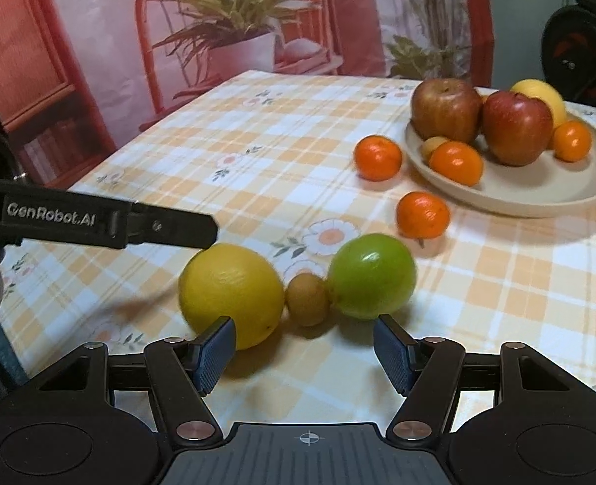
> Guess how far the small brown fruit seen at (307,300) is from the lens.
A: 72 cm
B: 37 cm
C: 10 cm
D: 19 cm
D
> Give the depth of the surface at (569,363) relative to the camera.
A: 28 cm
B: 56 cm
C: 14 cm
C
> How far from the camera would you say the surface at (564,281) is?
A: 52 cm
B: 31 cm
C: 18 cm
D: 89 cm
C
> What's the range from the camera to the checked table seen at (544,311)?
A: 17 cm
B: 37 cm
A
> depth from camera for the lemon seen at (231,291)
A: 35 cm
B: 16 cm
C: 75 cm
B
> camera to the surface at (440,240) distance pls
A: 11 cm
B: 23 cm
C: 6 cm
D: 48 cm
B
